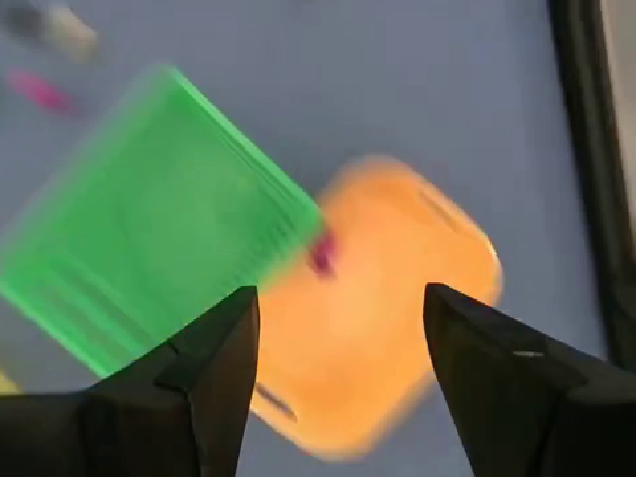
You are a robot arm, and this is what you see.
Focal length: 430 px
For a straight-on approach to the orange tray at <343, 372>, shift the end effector 2.1 centimeters right and 13.6 centimeters down.
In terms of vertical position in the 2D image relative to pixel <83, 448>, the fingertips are further up.
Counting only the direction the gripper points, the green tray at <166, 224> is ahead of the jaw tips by 17.1 centimeters.
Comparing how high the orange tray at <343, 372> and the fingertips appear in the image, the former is lower.
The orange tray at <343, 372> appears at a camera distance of 29.7 centimeters.
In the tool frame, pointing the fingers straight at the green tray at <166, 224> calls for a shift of 9.7 centimeters left and 3.6 centimeters down.
